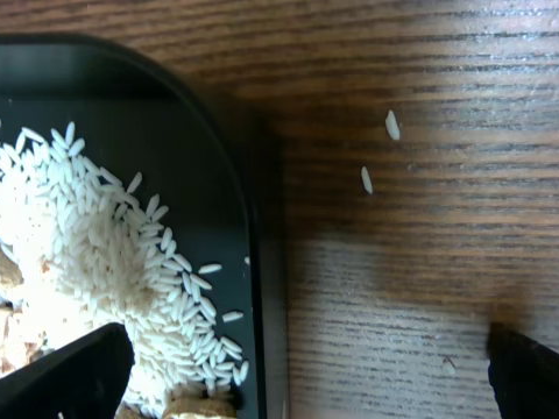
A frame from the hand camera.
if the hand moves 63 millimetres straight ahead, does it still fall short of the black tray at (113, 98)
No.
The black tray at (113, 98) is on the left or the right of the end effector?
left
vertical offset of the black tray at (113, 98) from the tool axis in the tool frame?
56 millimetres up.
